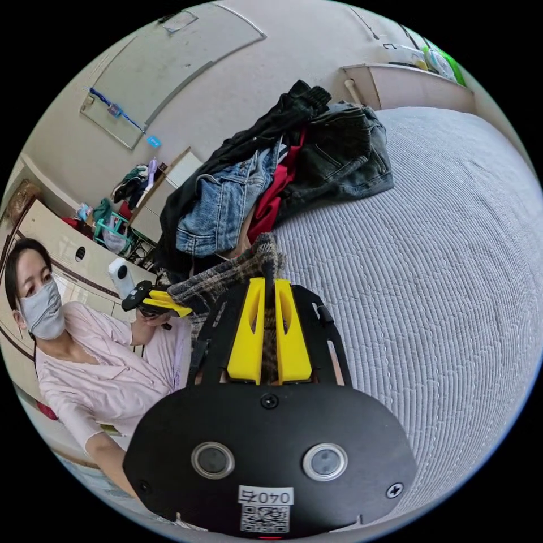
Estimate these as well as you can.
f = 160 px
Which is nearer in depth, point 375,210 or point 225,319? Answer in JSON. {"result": "point 225,319"}
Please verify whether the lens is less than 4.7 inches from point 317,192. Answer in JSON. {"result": false}
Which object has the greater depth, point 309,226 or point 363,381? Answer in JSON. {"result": "point 309,226"}
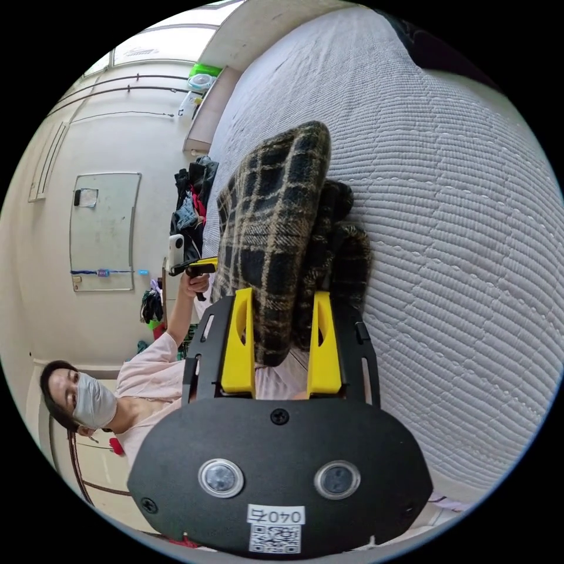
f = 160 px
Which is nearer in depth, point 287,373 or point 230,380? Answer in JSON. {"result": "point 230,380"}
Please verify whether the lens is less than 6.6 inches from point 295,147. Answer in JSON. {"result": true}
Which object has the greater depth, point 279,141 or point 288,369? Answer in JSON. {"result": "point 288,369"}
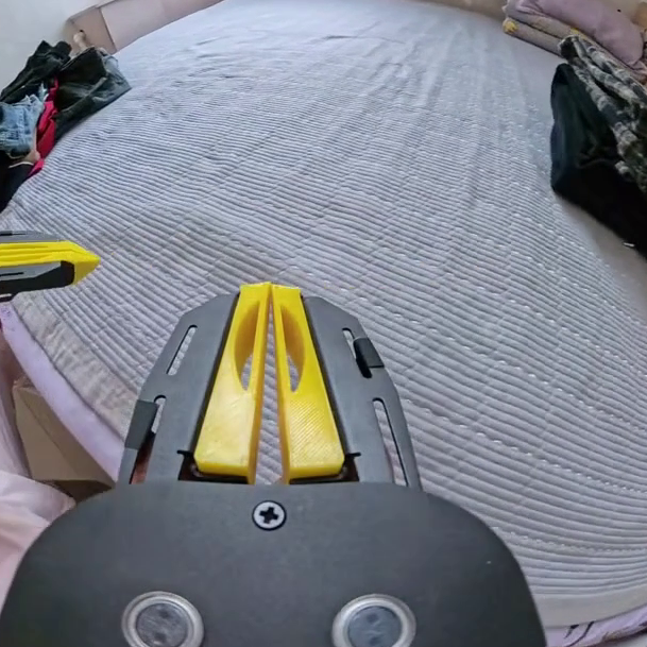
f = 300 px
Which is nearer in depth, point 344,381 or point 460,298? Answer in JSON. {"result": "point 344,381"}
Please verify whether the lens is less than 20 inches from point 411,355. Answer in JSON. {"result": true}
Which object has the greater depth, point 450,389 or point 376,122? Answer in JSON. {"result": "point 376,122"}
